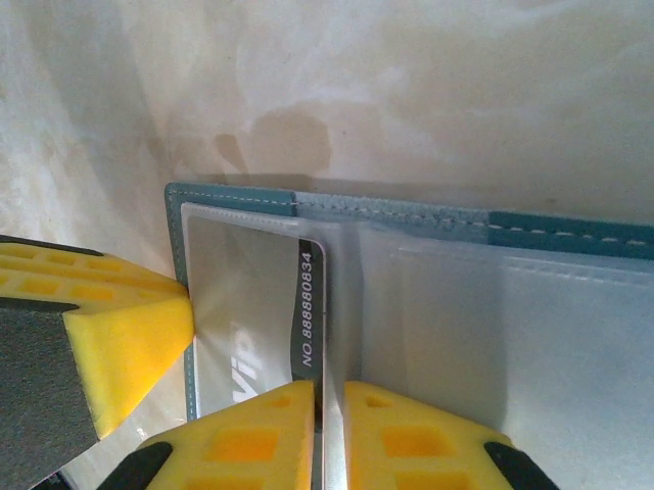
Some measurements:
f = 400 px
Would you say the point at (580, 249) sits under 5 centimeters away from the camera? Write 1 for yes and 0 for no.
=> 0
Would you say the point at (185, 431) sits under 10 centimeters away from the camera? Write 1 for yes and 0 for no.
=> 1
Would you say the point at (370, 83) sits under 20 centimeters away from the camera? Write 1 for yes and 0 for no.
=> 1
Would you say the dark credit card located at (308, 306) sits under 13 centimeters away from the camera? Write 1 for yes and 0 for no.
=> 1
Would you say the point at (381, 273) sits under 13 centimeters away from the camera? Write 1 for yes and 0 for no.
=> 1
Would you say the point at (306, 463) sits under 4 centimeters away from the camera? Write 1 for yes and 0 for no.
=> 0
